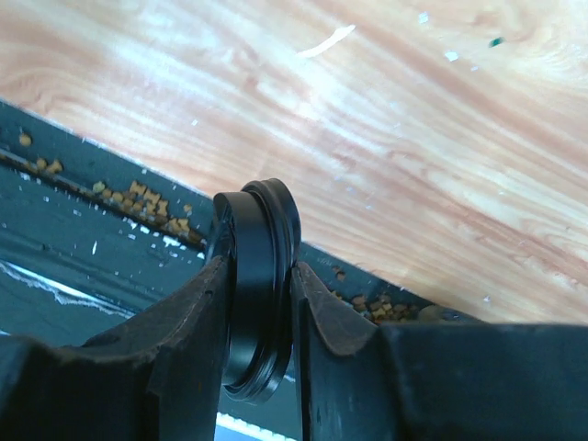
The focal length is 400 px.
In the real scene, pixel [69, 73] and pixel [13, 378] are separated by 0.231 metres, point to point.
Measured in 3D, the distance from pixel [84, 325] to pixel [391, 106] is 0.249 metres.
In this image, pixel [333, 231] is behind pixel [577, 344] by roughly 0.222 metres.
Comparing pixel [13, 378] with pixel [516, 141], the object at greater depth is pixel [516, 141].
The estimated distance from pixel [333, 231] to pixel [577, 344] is 0.222 metres.
